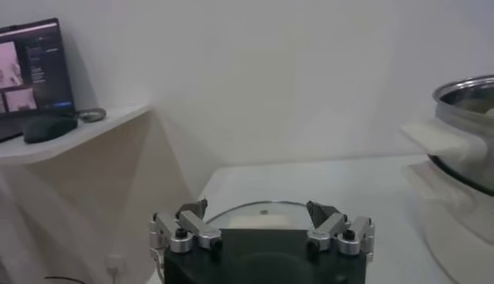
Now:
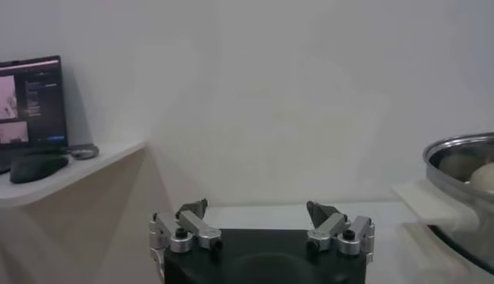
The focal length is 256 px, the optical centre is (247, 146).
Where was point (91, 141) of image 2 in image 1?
[97, 105]
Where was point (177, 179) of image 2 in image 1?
[185, 141]
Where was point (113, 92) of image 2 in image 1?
[115, 55]
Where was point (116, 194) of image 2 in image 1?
[126, 158]
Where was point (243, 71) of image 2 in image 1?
[247, 26]
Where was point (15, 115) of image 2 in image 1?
[20, 82]
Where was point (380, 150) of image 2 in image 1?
[389, 104]
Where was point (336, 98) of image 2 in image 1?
[343, 51]
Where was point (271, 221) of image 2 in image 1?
[278, 177]
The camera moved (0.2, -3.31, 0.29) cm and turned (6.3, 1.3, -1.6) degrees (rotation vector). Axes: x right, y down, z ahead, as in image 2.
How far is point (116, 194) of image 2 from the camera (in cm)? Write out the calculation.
Same point in image 1: (126, 158)
Lens distortion: small
Without the rotation = (126, 158) rotated by (-6.3, -1.3, 1.6) degrees = (117, 183)
Shift in y = 183 - 194 = -11 px
Pixels from centre = 183 - 146 = 37 px
Depth = (focal length * move down - pixels from centre * move ahead) / shift = (256 * (-3.31) - 37 * 0.29) / (-11) = (-847.36 - 10.73) / (-11) = -858.09 / (-11) = 78.0 cm
